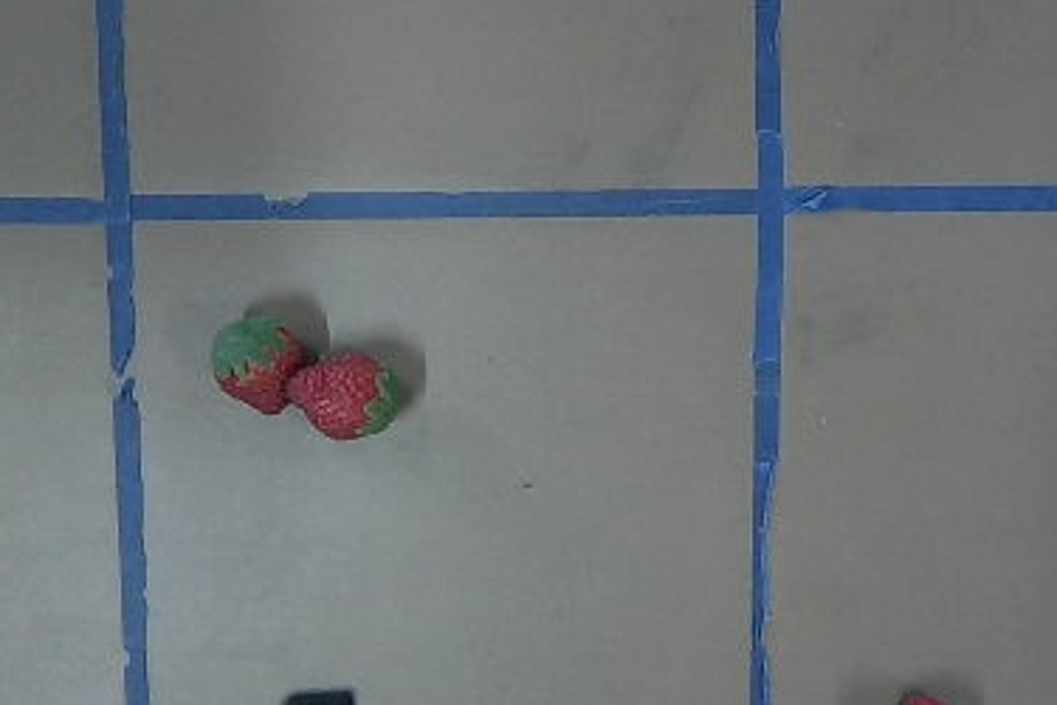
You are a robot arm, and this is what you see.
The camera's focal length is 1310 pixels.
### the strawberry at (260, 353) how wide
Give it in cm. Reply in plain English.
The estimated width of the strawberry at (260, 353) is 3.0 centimeters.

